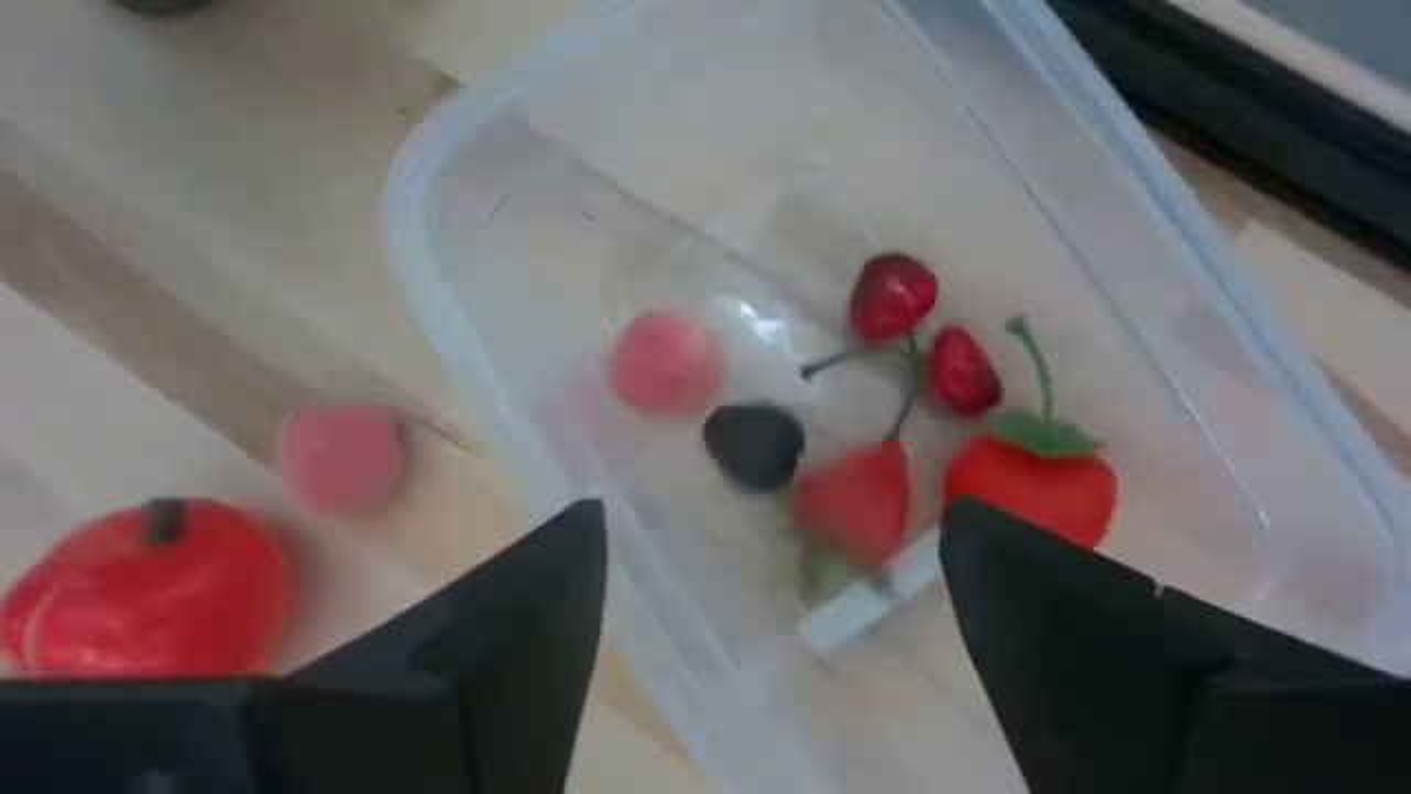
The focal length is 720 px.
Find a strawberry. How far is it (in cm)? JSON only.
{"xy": [858, 506], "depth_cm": 19.8}
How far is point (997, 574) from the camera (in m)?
0.09
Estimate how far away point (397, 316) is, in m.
0.22
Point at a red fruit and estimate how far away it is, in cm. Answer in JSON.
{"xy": [153, 583], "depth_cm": 16.9}
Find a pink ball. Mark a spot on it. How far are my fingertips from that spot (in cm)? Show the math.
Where the fingertips would meet: pixel (775, 522), depth ≈ 10.9 cm
Pink ball: pixel (664, 358), depth ≈ 20.6 cm
Forward = object depth - fingertip depth = 20.6 - 10.9 = 9.7 cm
Right of the fingertips ≈ -2.2 cm
Down from the fingertips ≈ -3.1 cm
Distance = sqrt(forward^2 + right^2 + down^2) = sqrt(9.7^2 + (-2.2)^2 + (-3.1)^2) = 10.4 cm
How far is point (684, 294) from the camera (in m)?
0.21
